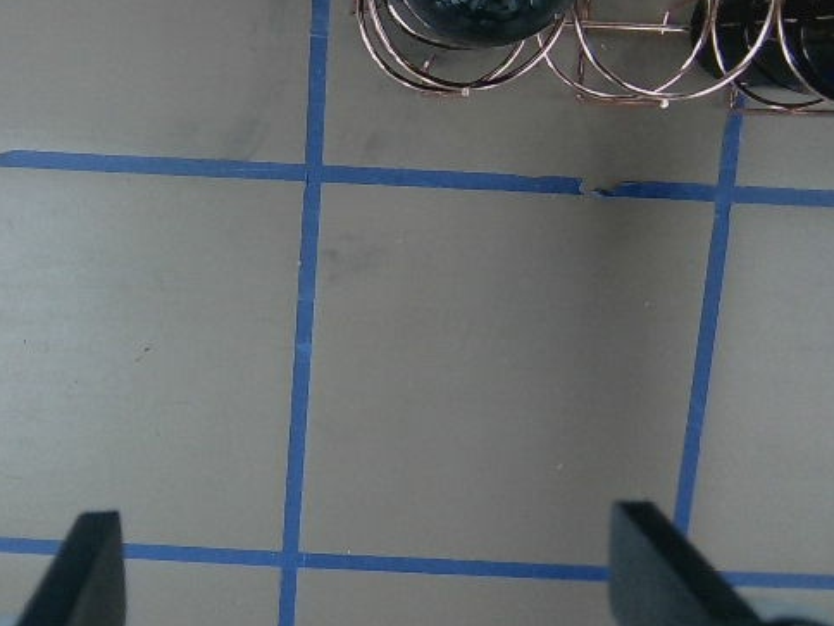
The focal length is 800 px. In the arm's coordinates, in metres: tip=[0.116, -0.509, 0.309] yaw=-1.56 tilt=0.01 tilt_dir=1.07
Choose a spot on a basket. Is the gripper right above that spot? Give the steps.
Basket: at (643, 7)
Where the gripper would land: (331, 284)
Gap right in the picture ~ 0.176 m
Gap up in the picture ~ 0.154 m
Picture right, in the arm's axes = (cos(yaw), sin(yaw)) = (cos(-1.56), sin(-1.56)) = (0.011, -1.000)
Picture up, in the arm's axes = (-sin(yaw), cos(yaw)) = (1.000, 0.011)
Move = gap right * picture right + gap up * picture up = 0.176 * (0.011, -1.000) + 0.154 * (1.000, 0.011) = (0.156, -0.174) m
New position = tip + move = (0.116, -0.509) + (0.156, -0.174) = (0.272, -0.683) m
Length of the move = sqrt(0.156**2 + (-0.174)**2) = 0.234 m
Lined up (within 0.02 m)? 0.234 >= 0.02, so no
